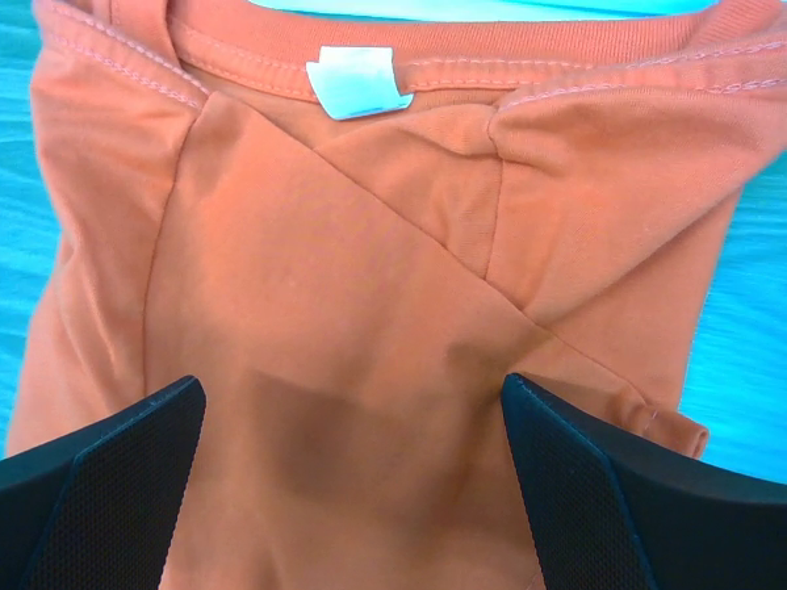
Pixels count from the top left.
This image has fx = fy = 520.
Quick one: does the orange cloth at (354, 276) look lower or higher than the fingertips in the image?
higher
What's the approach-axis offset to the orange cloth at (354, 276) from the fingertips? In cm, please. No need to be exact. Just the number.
3
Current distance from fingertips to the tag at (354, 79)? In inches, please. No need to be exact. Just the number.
4
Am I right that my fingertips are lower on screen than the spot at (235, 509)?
no
